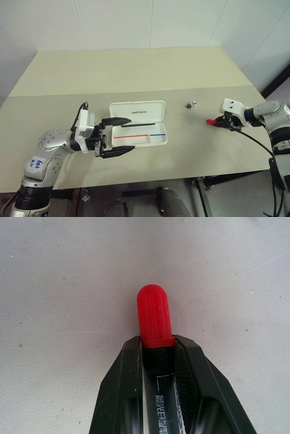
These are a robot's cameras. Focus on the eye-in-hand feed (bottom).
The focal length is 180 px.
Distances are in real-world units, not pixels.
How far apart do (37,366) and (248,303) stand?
13.0cm

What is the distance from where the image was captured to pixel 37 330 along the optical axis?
95 millimetres

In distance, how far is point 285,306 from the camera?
11.7cm

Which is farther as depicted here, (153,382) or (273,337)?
(273,337)

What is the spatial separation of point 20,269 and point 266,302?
0.149m

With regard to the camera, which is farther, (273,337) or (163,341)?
(273,337)

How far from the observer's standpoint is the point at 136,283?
104 millimetres

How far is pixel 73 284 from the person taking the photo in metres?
0.099

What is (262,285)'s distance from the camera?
4.60 inches

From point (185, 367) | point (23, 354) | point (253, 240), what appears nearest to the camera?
point (185, 367)

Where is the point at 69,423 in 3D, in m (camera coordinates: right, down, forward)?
(-0.039, 0.053, 0.095)

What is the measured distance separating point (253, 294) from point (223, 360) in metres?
0.048

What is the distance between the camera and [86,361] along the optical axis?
9.7cm

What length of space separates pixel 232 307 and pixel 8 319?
0.419ft

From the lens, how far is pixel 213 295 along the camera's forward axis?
109 millimetres

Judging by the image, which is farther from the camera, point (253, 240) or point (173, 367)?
point (253, 240)

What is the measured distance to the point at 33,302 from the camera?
95 millimetres

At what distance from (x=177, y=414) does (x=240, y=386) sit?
0.048 meters

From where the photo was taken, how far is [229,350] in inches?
4.25

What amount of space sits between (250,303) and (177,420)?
8.4 centimetres

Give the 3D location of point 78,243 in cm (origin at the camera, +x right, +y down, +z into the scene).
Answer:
(-3.6, -4.6, 10.1)

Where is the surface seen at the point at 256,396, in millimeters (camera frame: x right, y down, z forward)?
(72, 45, 111)

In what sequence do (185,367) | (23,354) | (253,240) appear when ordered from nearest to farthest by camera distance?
(185,367)
(23,354)
(253,240)
